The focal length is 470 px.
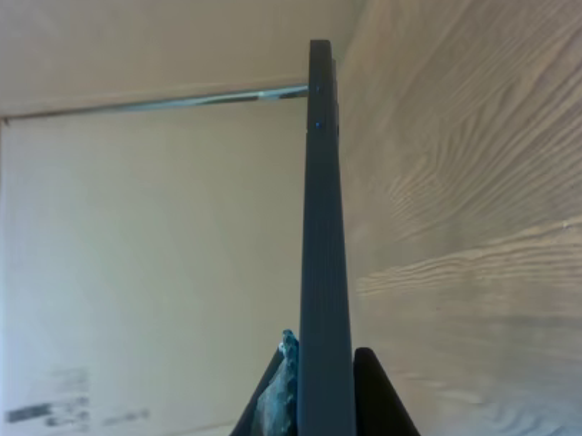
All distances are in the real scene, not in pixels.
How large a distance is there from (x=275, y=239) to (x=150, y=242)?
270mm

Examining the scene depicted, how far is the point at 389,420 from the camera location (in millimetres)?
64

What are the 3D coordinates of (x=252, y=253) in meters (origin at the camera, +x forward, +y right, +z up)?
(1.063, -0.083, -0.079)

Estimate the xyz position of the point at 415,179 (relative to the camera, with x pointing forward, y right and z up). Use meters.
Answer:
(0.583, 0.161, 0.050)

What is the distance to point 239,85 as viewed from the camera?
96.4cm

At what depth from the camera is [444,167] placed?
49.9 centimetres

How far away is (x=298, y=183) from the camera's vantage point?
106.8 cm

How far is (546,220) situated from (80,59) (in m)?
0.75

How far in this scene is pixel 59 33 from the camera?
698mm

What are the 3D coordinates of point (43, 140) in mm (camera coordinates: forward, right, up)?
(1038, -522, 166)

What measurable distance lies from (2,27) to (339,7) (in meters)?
0.47

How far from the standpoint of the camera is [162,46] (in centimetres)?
76.4

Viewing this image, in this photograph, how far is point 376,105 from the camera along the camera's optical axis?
67.3 centimetres

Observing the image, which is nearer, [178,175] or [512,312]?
[512,312]

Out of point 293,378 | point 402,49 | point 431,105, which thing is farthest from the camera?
point 402,49

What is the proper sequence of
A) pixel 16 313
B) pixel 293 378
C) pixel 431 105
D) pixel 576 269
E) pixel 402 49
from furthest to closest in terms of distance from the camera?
pixel 16 313
pixel 402 49
pixel 431 105
pixel 576 269
pixel 293 378

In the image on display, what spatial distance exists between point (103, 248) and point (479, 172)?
851mm

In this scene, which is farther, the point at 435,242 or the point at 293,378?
the point at 435,242

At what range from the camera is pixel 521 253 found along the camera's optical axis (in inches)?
15.30

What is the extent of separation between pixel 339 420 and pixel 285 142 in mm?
1025

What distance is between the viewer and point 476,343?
49.4 centimetres

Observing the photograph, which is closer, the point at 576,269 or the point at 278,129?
the point at 576,269

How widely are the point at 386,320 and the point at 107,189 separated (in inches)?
25.81
